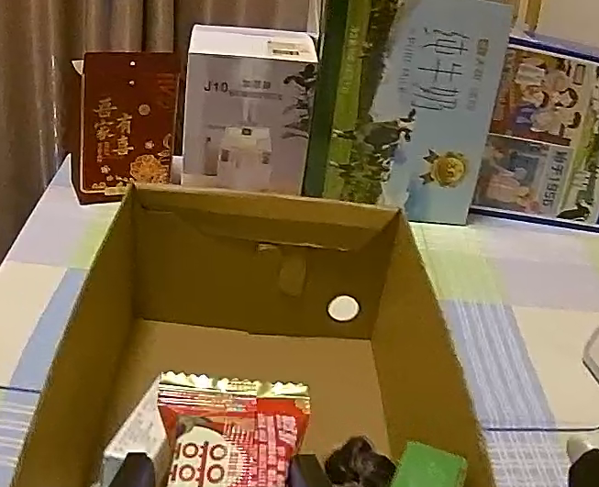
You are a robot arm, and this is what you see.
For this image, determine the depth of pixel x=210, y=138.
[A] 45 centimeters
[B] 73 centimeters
B
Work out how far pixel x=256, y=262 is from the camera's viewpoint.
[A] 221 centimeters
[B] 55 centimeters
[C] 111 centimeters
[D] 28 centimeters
B
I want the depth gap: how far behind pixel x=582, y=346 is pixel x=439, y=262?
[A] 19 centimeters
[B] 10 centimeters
B
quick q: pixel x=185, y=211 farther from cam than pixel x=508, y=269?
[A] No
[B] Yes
A
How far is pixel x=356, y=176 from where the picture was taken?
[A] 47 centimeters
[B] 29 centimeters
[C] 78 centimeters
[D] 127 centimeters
C
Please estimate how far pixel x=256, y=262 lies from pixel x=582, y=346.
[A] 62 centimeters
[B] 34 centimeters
B
